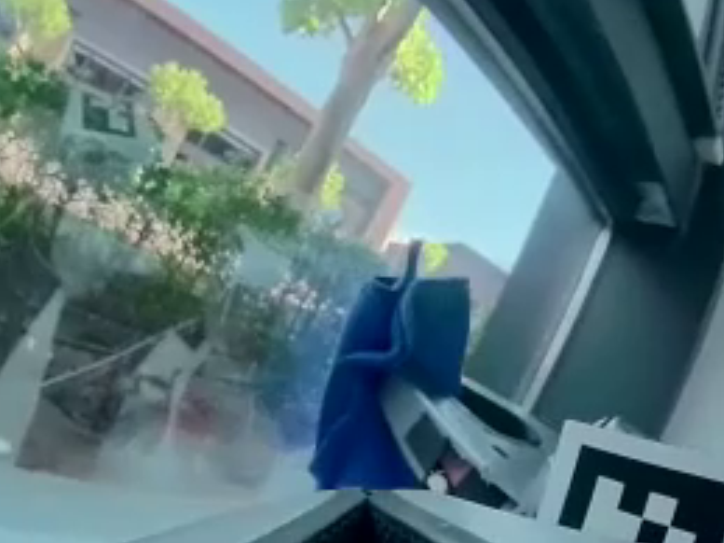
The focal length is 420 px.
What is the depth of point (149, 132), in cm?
21.4
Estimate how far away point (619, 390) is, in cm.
38.3
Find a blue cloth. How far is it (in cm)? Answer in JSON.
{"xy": [406, 326], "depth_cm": 22.7}
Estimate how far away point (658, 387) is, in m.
0.359
